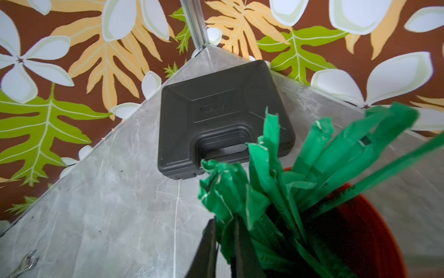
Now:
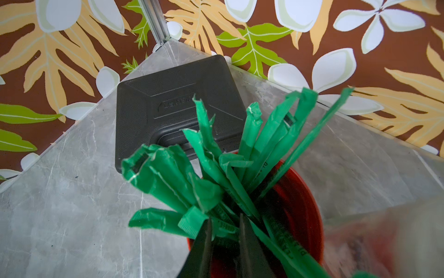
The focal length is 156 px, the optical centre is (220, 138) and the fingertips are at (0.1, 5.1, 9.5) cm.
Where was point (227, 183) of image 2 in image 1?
[282, 203]
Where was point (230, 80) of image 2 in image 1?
[272, 87]
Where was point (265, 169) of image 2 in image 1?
[324, 190]
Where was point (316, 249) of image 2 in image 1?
out of view
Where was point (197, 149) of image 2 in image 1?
[260, 165]
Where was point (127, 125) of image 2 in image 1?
[169, 127]
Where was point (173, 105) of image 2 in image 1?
[213, 110]
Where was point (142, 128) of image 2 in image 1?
[183, 131]
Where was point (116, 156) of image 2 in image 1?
[159, 156]
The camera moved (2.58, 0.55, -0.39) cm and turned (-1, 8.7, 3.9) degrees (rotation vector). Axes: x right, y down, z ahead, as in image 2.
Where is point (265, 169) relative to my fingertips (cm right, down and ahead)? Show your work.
In image 1: (324, 190)
Lens distortion: small
Corrected for the turn = (324, 190) rotated by (1, -8.7, -3.9) degrees = (295, 177)
Parallax in x = 295 - 265 = 30 px
Pixels from centre = 295 - 220 = 75 px
Depth = (focal length * move right - pixels from centre * move ahead) / parallax = (156 * 2.58 - 75 * (-0.39)) / 30 = (402.48 - (-29.25)) / 30 = 431.73 / 30 = 14.4 cm
Right of the camera ≈ 4.1 cm
Down from the camera ≈ 2.6 cm
Offset = (right, down, depth) - fingertips = (4.1, 2.6, 14.4) - (0.1, 5.1, 9.5) = (4.0, -2.5, 4.9) cm
If I closed now, would that point be between the fingertips? no
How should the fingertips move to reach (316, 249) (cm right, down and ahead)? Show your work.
In image 1: out of view, so can't triangulate
Depth ≈ 11.3 cm
Right of the camera ≈ 7.0 cm
Down from the camera ≈ 7.5 cm
Offset = (right, down, depth) - fingertips = (7.0, 7.5, 11.3) - (0.1, 5.1, 9.5) = (6.9, 2.4, 1.8) cm
If I closed now, would that point be between the fingertips? no
